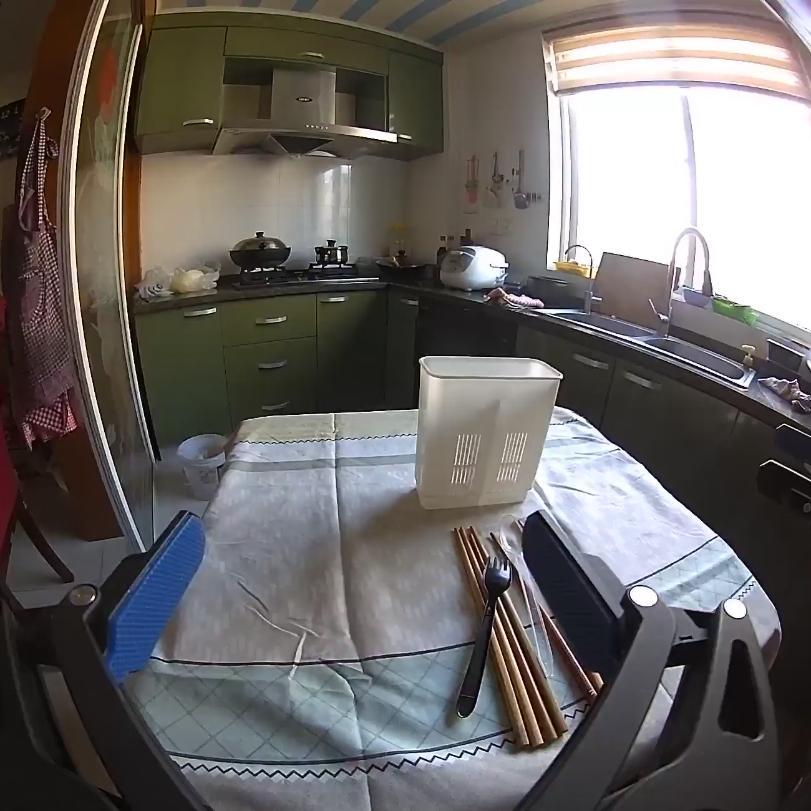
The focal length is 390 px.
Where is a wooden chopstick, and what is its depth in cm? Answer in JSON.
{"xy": [550, 713], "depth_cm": 18.1}
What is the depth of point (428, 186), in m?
2.173
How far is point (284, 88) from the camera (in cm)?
147.8
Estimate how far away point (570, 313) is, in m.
1.306
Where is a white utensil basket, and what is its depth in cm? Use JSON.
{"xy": [484, 409], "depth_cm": 35.8}
